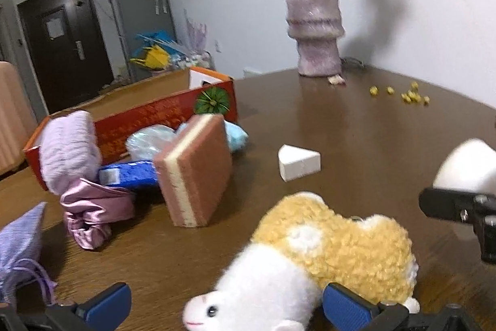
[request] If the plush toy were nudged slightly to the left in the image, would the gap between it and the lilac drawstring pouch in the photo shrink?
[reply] Yes
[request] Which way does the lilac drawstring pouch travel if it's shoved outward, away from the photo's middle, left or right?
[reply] Left
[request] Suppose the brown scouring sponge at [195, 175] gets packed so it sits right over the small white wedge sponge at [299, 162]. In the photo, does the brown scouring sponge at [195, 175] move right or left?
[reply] Right
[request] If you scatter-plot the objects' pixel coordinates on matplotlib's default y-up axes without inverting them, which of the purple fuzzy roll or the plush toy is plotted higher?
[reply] The plush toy
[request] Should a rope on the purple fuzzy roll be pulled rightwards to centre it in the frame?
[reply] Yes
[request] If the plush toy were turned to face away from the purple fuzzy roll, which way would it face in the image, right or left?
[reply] Right
